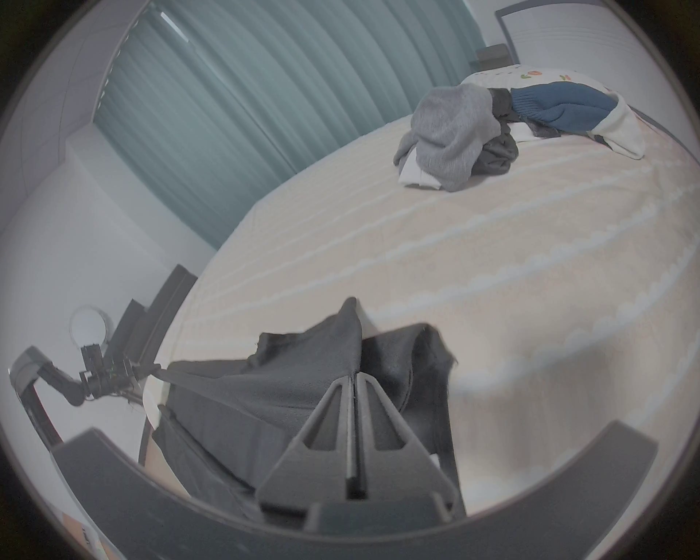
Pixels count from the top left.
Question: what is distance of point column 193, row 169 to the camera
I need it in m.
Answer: ~1.277 metres.

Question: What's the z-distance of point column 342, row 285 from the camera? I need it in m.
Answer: ~0.233 metres.

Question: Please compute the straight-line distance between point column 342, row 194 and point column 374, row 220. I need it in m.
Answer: ~0.188 metres.

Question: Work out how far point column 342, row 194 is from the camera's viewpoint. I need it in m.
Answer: ~0.426 metres.

